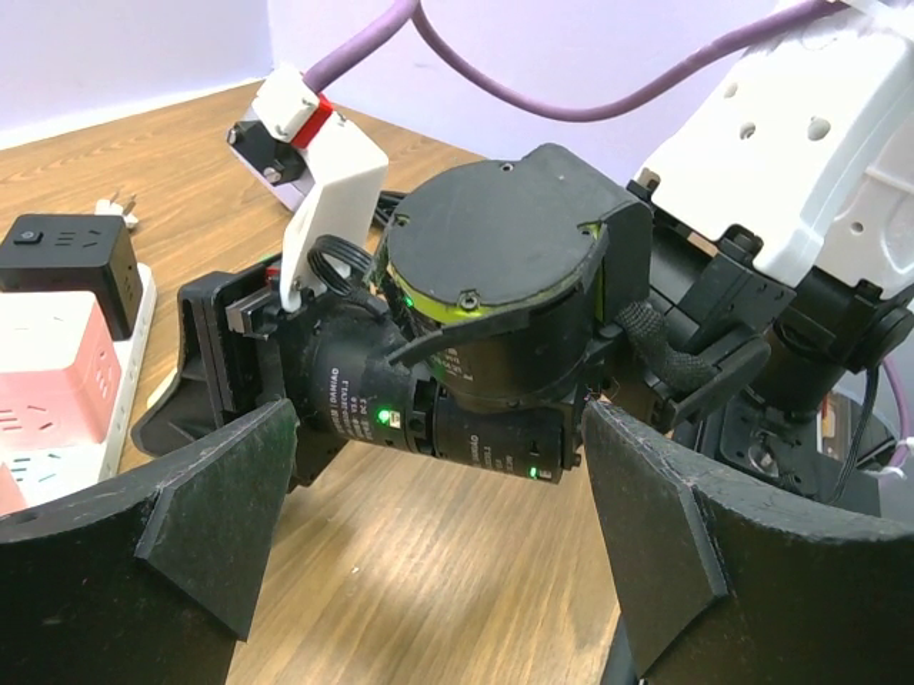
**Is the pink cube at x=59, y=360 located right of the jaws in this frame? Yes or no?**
No

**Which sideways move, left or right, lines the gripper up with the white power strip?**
Left

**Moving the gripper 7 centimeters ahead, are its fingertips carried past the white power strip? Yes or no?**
Yes

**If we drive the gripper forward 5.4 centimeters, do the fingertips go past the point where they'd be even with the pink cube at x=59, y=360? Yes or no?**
No

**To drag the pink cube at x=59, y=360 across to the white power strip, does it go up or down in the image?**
Down

